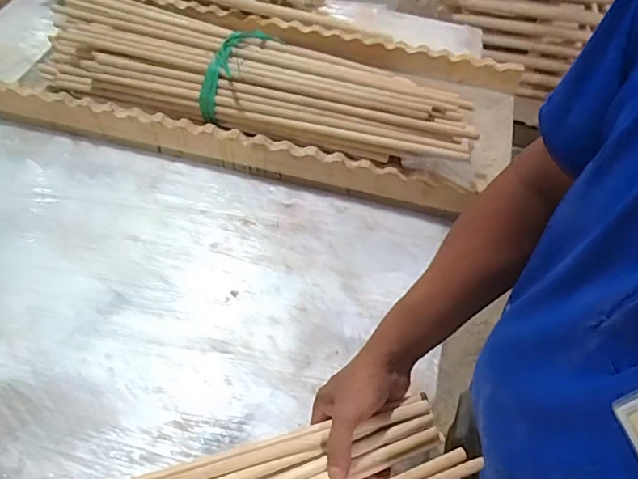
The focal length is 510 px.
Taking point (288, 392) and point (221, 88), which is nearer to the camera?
point (288, 392)

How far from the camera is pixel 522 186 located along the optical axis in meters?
0.441

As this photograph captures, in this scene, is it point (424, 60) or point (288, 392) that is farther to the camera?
point (424, 60)

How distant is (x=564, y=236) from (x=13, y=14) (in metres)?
1.180

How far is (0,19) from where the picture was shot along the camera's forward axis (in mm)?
1052

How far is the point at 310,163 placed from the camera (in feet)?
2.571

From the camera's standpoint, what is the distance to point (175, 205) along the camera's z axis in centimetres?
78.0

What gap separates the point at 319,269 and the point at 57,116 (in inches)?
19.87

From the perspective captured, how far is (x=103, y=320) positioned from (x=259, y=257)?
0.217m

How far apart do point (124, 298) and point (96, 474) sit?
21.8 centimetres

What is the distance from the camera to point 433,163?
742 mm

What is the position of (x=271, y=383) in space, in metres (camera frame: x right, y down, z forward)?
(-0.057, 0.175, 0.616)

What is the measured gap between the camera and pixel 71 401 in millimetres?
596

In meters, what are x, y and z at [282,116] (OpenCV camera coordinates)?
(-0.055, -0.187, 0.770)

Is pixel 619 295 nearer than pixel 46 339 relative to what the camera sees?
Yes

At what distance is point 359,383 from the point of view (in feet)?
1.652

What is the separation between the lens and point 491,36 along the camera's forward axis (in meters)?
1.843

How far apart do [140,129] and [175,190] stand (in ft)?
0.380

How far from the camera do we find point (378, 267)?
2.381 feet

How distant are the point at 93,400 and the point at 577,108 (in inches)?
22.81

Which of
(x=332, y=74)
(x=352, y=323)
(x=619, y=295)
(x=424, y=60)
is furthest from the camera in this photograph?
(x=424, y=60)

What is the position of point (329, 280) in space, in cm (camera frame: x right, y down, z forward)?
(1.5, 5.7, 71.1)

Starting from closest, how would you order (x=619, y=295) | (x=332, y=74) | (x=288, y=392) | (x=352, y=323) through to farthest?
(x=619, y=295) < (x=288, y=392) < (x=352, y=323) < (x=332, y=74)
